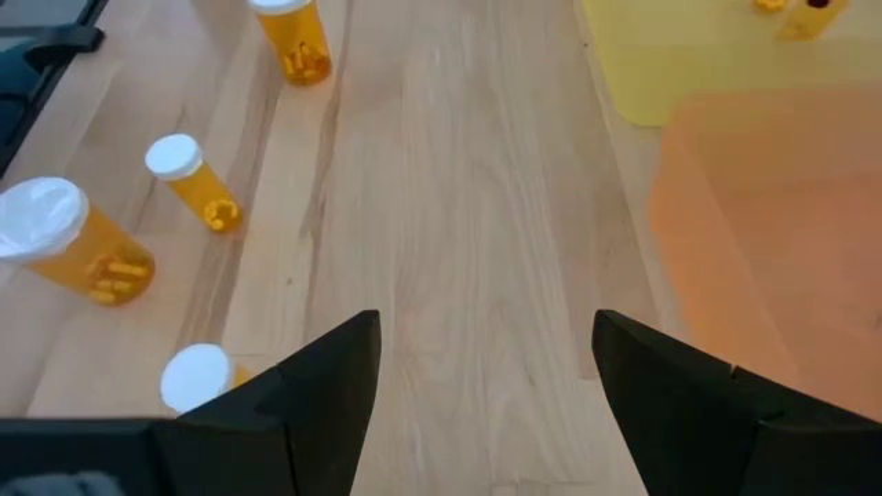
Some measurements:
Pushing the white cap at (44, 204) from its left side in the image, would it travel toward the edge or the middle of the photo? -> the middle
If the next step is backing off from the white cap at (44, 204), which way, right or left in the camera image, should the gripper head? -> right
